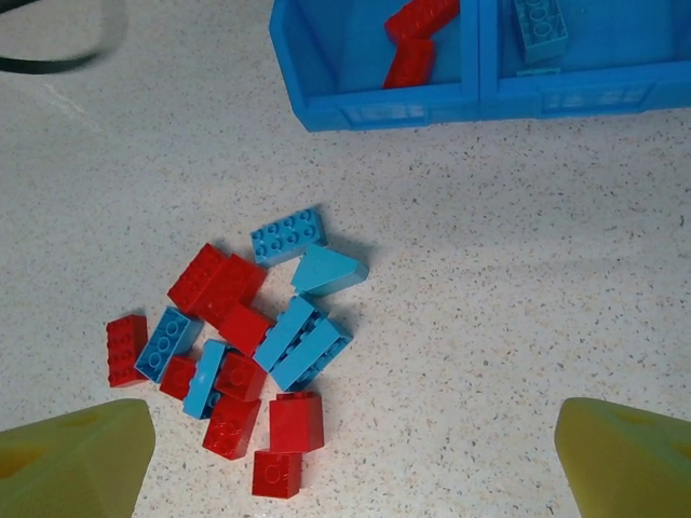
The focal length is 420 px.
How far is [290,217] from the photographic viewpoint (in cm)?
37.5

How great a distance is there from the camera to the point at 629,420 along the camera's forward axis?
78 mm

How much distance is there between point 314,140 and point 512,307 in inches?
9.38

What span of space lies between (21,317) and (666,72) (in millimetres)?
648

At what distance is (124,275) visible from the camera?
0.448m

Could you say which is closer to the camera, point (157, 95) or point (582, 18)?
point (582, 18)

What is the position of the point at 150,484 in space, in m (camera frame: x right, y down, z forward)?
(-0.176, 0.198, 0.374)

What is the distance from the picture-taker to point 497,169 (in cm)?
34.6

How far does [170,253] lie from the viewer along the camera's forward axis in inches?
17.16

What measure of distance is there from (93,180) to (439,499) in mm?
502

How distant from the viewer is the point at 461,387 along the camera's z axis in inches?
12.30

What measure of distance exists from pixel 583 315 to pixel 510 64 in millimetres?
219

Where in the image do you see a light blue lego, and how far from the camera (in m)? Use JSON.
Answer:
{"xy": [540, 27], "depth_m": 0.340}

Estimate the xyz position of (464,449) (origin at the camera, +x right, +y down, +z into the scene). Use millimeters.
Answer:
(84, 133, 301)

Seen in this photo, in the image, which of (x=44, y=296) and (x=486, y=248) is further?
(x=44, y=296)

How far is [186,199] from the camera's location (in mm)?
448

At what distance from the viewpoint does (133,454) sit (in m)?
0.086

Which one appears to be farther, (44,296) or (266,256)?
(44,296)
